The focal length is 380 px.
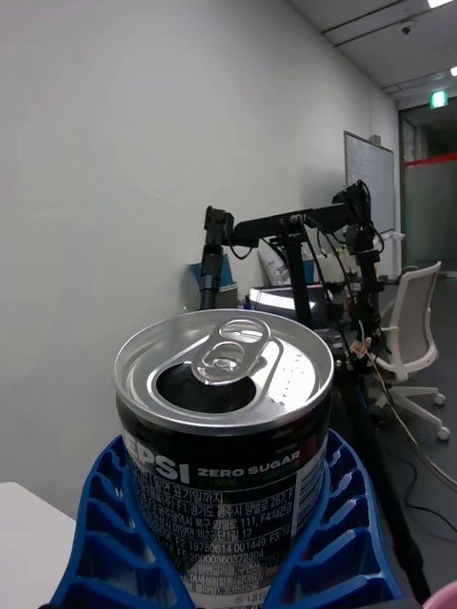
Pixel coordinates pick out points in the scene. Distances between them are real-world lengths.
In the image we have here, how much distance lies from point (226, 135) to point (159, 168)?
619 mm

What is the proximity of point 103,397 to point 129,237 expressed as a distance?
2.160 ft

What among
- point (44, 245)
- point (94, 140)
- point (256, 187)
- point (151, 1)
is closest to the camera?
point (44, 245)

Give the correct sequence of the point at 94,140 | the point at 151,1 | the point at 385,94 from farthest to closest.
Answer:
the point at 385,94 > the point at 151,1 > the point at 94,140

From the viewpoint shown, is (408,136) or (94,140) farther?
(408,136)

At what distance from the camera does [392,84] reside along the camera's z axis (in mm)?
4835

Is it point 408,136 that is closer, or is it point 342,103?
point 342,103

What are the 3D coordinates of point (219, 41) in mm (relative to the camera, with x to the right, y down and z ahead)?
(-30, -1479, 2050)

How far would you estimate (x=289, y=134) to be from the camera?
2744mm

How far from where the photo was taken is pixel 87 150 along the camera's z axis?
4.560 ft

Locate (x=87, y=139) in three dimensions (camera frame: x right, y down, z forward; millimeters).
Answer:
(-516, -631, 1390)

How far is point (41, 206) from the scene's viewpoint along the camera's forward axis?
125.0cm

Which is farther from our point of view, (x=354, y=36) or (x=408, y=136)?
(x=408, y=136)

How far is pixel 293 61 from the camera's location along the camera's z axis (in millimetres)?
2792

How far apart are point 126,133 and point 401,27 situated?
3514 mm

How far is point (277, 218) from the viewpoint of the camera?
27.47 inches

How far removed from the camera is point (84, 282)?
1.391 metres

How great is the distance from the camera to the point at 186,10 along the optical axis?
5.979 feet

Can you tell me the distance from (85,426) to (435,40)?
493.6 centimetres

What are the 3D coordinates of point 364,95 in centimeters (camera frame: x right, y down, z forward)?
(159.7, -243.1, 423.5)

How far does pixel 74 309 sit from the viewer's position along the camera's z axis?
4.463 ft

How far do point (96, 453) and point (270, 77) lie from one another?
251.8 cm

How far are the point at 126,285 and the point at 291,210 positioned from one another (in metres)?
1.660
